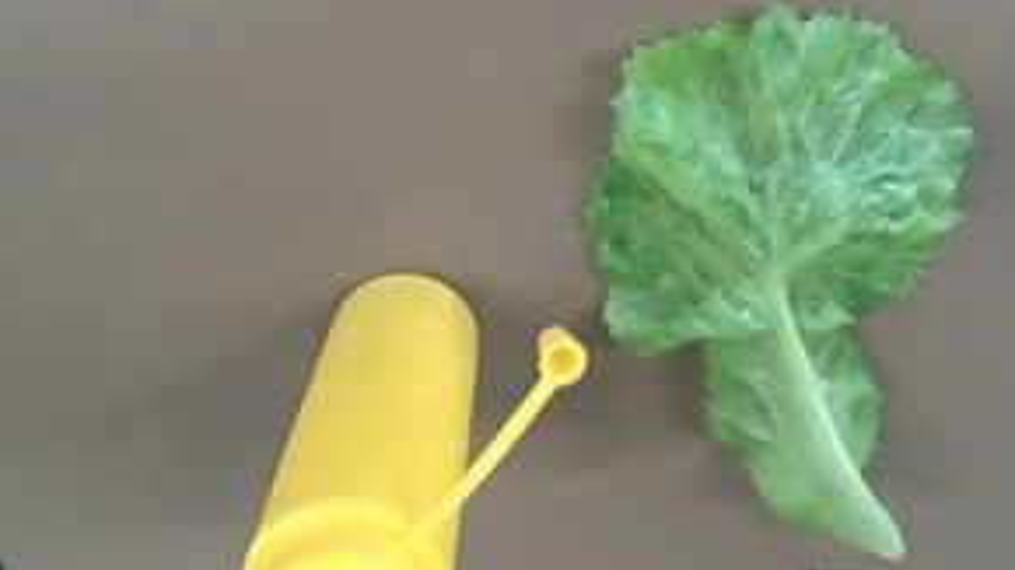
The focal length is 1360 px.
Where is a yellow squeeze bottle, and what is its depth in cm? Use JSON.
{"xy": [351, 557], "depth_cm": 29.4}
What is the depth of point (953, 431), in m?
0.445
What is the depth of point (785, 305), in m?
0.405
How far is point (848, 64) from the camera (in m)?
0.401
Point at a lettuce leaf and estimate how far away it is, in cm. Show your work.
Location: (771, 194)
Edges: (733, 444), (810, 14)
Size in the image = √((810 − 733)² + (444 − 14)²) = 437 px
Real size ≈ 13.6 cm
Depth = focal length × real size / size in the image = 1360 × 13.6 / 437 = 42.3 cm
